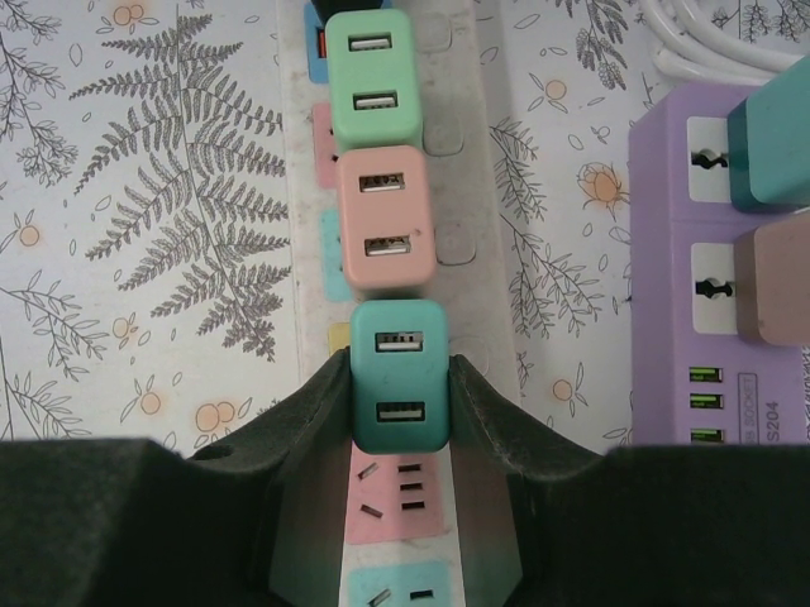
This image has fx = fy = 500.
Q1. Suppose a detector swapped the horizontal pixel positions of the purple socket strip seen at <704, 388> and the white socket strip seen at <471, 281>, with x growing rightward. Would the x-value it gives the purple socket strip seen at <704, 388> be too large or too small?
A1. too small

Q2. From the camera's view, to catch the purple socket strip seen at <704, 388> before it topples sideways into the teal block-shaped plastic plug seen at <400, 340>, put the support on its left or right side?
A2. left

